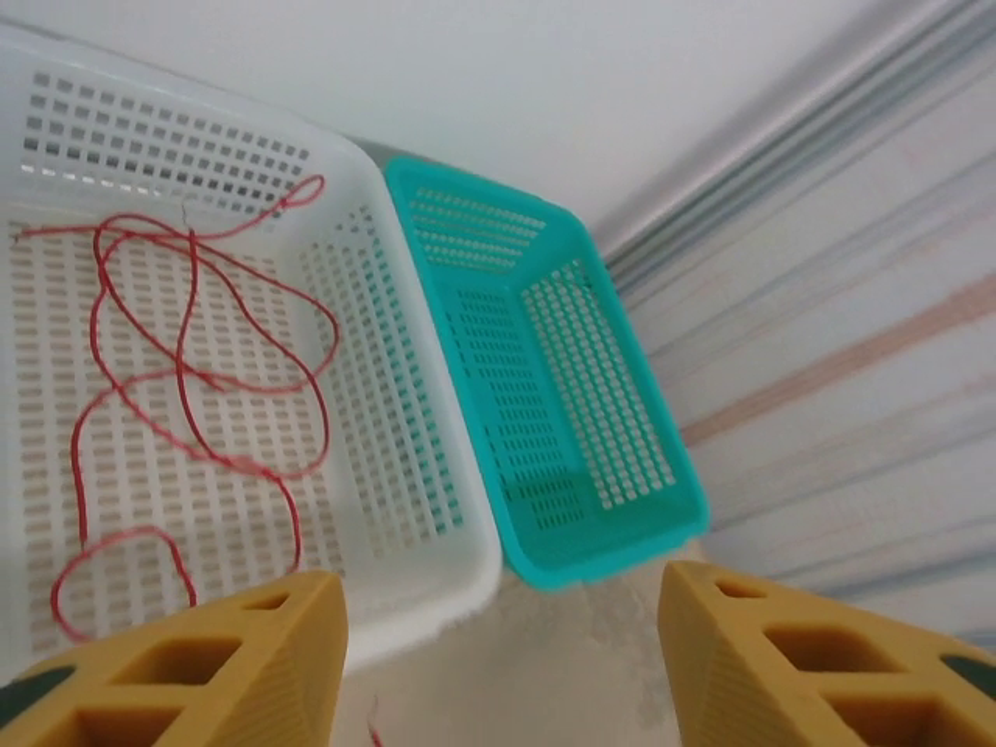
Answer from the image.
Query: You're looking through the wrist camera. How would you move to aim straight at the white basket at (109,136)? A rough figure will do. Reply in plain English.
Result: Adjust 24 centimeters to the left and 4 centimeters up.
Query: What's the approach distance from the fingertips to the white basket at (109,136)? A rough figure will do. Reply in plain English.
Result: Close to 32 centimeters.
